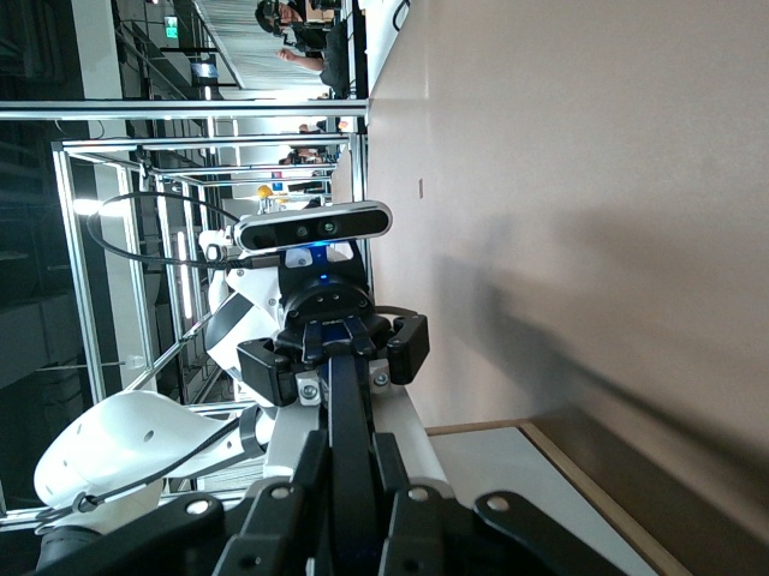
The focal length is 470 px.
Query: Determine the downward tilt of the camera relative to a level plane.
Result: Roughly 7 degrees.
